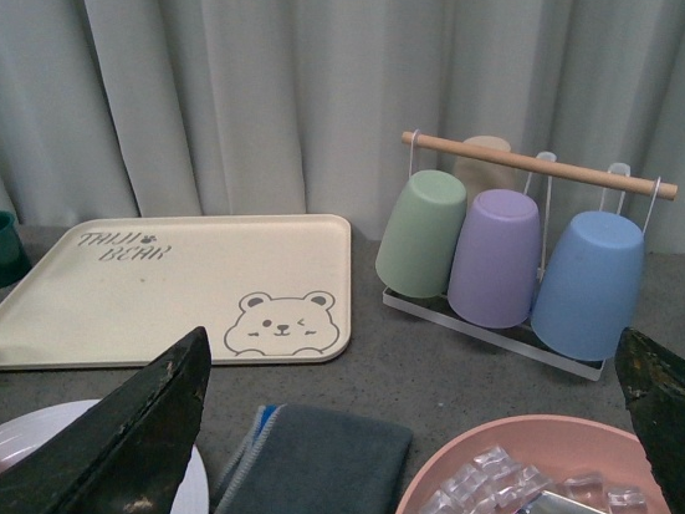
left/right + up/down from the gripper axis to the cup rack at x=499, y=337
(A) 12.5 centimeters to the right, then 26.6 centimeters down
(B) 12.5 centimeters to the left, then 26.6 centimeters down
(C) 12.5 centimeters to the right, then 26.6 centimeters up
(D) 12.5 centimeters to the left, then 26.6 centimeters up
(A)

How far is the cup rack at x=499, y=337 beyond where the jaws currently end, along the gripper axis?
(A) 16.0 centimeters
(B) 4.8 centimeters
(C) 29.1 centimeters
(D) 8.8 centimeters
(C)

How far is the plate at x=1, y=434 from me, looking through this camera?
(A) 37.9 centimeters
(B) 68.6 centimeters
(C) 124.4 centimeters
(A)

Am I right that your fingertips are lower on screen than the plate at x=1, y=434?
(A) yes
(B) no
(B)

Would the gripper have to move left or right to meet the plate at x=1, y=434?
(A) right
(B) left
(B)

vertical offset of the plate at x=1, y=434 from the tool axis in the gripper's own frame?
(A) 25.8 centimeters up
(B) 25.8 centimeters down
(B)

